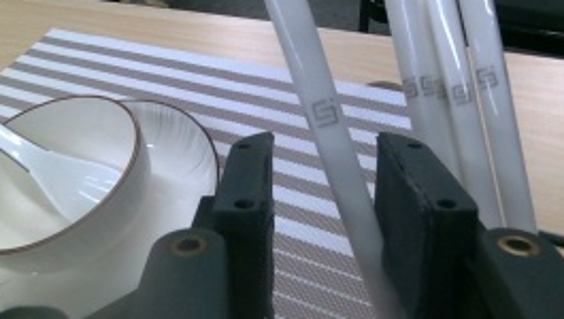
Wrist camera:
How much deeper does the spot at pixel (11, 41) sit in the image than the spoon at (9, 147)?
0.221 m.
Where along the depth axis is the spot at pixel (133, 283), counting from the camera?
0.286 m.
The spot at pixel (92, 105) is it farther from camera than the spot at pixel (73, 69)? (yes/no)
No.
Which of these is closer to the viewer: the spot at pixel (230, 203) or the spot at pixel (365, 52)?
The spot at pixel (230, 203).
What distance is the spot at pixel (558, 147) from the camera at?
0.313 m.
